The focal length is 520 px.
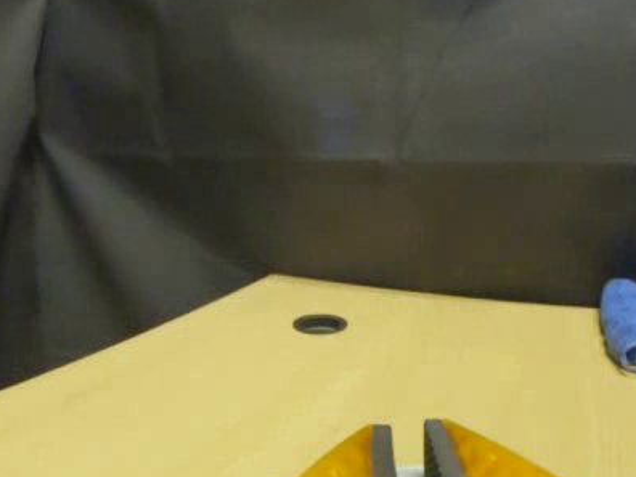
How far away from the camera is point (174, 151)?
68.6cm

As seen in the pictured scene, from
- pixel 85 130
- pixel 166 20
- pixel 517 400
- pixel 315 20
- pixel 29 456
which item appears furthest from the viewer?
pixel 85 130

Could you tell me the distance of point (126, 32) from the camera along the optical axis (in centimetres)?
65.0

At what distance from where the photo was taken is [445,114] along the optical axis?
53.7 cm

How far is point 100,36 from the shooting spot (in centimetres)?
66.2

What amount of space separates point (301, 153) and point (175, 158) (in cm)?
19.3

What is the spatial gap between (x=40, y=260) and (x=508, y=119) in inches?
29.37

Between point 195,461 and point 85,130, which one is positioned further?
point 85,130

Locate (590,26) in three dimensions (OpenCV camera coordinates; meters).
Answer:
(0.291, -0.254, 0.443)

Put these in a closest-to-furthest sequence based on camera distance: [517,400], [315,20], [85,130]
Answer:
[517,400] → [315,20] → [85,130]

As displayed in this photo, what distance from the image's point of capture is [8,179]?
68.7cm

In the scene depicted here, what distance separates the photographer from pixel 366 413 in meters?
0.340

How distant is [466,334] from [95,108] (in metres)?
0.626

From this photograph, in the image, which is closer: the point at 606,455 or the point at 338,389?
the point at 606,455

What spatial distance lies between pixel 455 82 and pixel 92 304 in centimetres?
67.3

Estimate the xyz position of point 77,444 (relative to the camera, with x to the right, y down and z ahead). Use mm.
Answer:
(-152, 149, 273)

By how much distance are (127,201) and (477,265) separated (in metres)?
0.513

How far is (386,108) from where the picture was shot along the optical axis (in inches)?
22.15

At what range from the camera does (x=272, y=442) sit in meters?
0.300

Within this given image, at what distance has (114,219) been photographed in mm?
743

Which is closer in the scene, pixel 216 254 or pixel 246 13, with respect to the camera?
pixel 246 13

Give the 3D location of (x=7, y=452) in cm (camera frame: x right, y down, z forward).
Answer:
(-19.3, 15.4, 24.7)

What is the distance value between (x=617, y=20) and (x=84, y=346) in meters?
0.940
